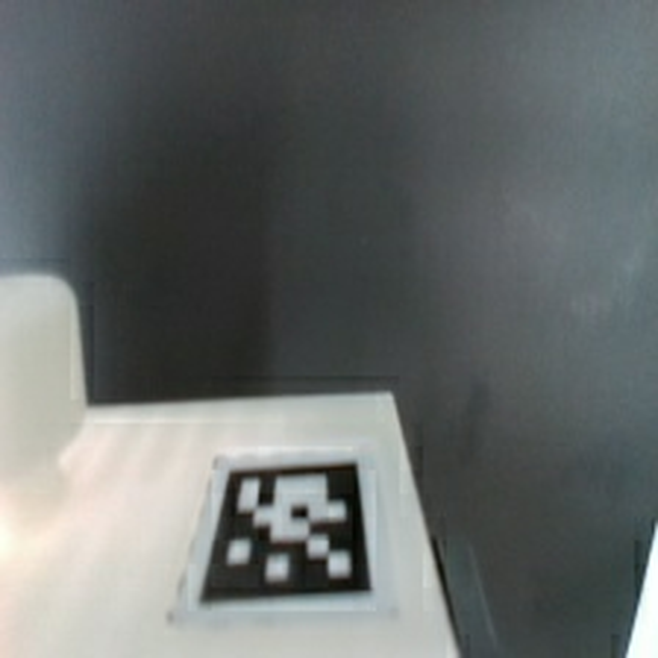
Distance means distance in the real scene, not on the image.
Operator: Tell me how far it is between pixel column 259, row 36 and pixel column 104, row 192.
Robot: 4.5 cm.
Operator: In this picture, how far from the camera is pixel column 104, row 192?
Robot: 11.7 cm.
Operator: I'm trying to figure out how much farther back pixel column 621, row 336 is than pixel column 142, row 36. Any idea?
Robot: 2.2 cm.
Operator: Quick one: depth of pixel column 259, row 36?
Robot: 11.5 cm.
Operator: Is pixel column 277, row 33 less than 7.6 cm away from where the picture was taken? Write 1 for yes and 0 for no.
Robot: 0
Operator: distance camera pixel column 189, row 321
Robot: 12.3 cm.
